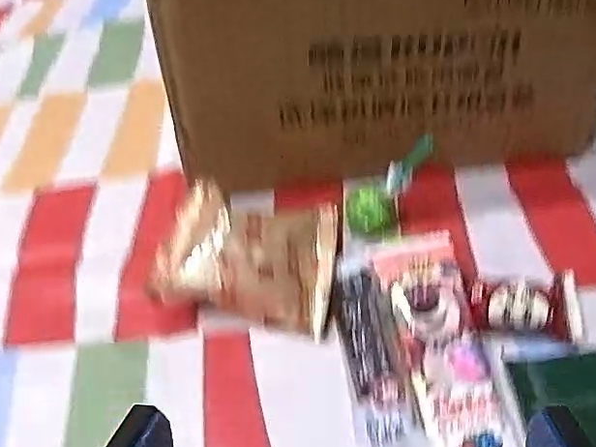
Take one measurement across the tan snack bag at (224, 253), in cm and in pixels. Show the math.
Physical span ≈ 8.0 cm
Edge pixels: (163, 243), (334, 273)
Apparent span = √((334 − 163)² + (273 − 243)²) = 174 px
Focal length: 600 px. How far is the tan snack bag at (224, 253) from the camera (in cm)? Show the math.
Depth = focal length × physical span / apparent span = 600 × 8.0 / 174 = 27.6 cm
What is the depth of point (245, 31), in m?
0.243
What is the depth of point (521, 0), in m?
0.250
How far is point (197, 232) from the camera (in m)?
0.260
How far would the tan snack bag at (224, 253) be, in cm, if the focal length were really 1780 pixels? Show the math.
Depth = focal length × physical span / apparent span = 1780 × 8.0 / 174 = 81.8 cm
